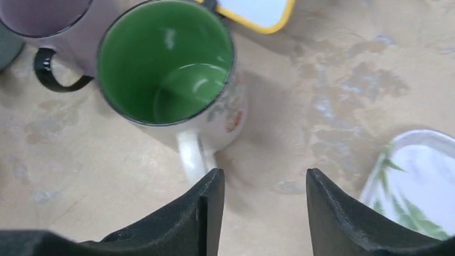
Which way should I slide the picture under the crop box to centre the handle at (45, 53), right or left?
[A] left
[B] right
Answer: B
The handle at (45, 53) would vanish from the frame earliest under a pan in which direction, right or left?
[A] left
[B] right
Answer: B
